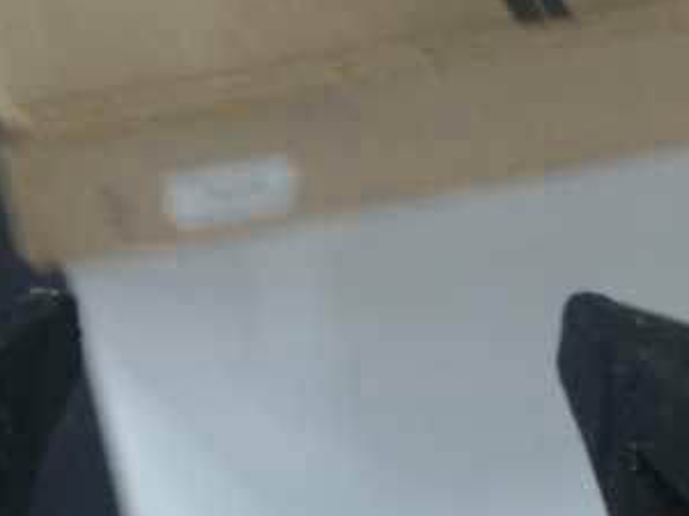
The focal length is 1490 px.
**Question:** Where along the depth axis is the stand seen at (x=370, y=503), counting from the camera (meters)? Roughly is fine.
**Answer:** About 0.34 m.

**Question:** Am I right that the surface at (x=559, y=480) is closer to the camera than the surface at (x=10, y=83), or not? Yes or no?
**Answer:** No.

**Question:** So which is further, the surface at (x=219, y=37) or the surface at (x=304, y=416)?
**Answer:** The surface at (x=304, y=416).

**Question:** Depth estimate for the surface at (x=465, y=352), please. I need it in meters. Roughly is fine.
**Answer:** About 0.35 m.

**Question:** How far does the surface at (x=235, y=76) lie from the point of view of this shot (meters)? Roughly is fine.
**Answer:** About 0.24 m.

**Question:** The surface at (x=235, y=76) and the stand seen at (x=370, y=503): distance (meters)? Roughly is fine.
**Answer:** About 0.14 m.

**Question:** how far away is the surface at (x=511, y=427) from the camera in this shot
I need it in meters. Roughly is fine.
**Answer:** About 0.35 m.

